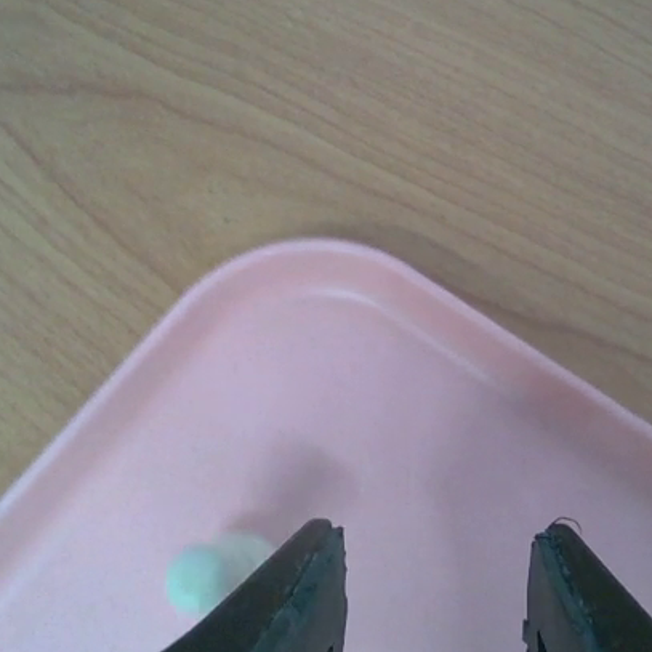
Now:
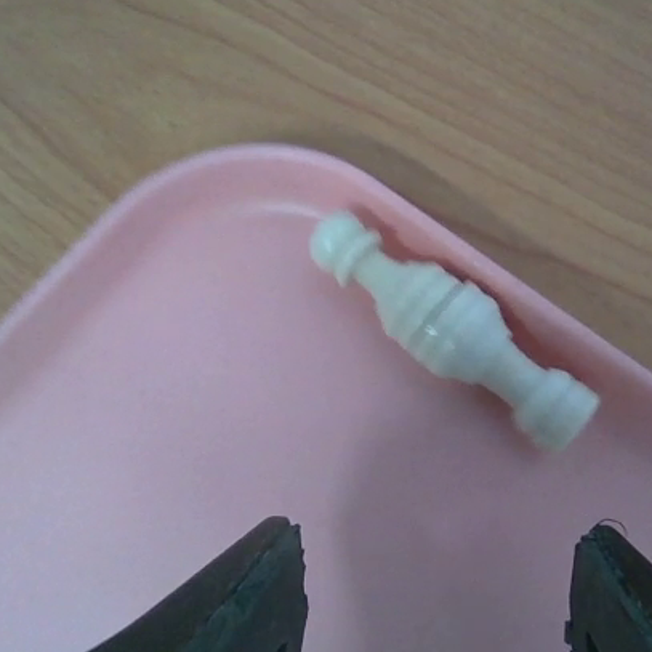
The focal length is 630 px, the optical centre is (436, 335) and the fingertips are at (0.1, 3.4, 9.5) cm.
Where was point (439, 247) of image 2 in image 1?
[463, 320]
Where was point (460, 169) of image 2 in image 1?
[480, 249]
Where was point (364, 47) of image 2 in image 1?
[393, 145]
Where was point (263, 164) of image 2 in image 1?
[311, 256]
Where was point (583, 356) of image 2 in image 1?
[581, 406]
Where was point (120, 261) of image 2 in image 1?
[187, 345]
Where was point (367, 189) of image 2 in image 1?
[403, 276]
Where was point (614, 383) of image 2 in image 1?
[606, 427]
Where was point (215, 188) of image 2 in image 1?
[269, 278]
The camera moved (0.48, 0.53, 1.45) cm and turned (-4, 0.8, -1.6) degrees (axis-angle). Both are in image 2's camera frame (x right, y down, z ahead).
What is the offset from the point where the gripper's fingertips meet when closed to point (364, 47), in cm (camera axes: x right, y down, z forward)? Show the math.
Same point in image 1: (393, 145)
Lens distortion: small
Corrected for the turn = (393, 145) rotated by (4, -0.8, 1.6) degrees = (389, 94)
Parallax in y = 94 − 47 = 47 px
Pixels from centre = 94 − 335 = -241 px
Depth = (focal length × move down − pixels from centre × move ahead) ÷ parallax = (630 × 0.53 − (-241) × 1.45) ÷ 47 = (333.9 − (-349.45)) ÷ 47 = 683.35 ÷ 47 = 14.5 cm
Right of the camera = (x − centre x) × depth ÷ focal length = (364 − 436) × 14.5 ÷ 630 = -1.7 cm
Down from the camera = (y − centre y) × depth ÷ focal length = (47 − 335) × 14.5 ÷ 630 = -6.6 cm
Offset = (right, down, depth) − fingertips = (-1.7, -6.6, 14.5) − (0.1, 3.4, 9.5) = (-1.8, -10.0, 5.0) cm
If I closed now, would that point be between the fingertips? no
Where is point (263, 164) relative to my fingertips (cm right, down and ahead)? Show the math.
Same point in image 1: (311, 256)
Lens distortion: small
Corrected for the turn = (311, 256) rotated by (4, -0.8, 1.6) degrees = (303, 207)
Parallax in y = 207 − 164 = 43 px
Pixels from centre = 207 − 335 = -128 px
Depth = (focal length × move down − pixels from centre × move ahead) ÷ parallax = (630 × 0.53 − (-128) × 1.45) ÷ 43 = (333.9 − (-185.6)) ÷ 43 = 519.5 ÷ 43 = 12.1 cm
Right of the camera = (x − centre x) × depth ÷ focal length = (263 − 436) × 12.1 ÷ 630 = -3.3 cm
Down from the camera = (y − centre y) × depth ÷ focal length = (164 − 335) × 12.1 ÷ 630 = -3.3 cm
Offset = (right, down, depth) − fingertips = (-3.3, -3.3, 12.1) − (0.1, 3.4, 9.5) = (-3.4, -6.7, 2.6) cm
If I closed now, would that point be between the fingertips? no
